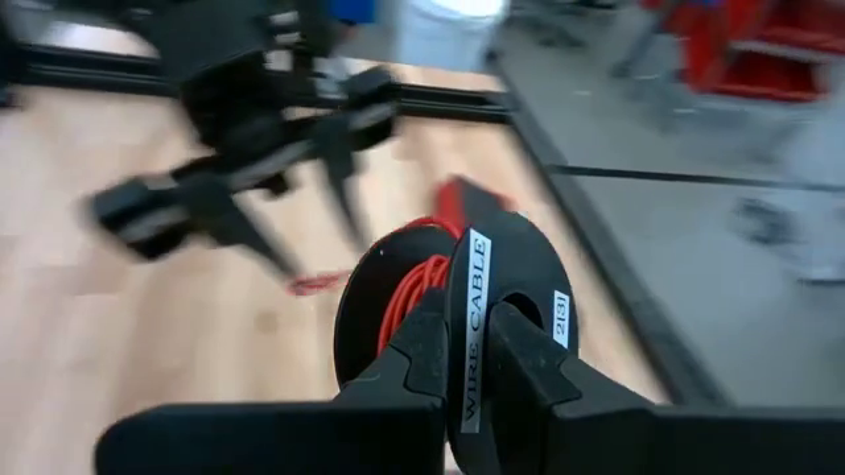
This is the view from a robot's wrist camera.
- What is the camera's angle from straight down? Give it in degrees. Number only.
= 45
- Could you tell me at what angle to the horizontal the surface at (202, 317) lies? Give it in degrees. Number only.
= 0
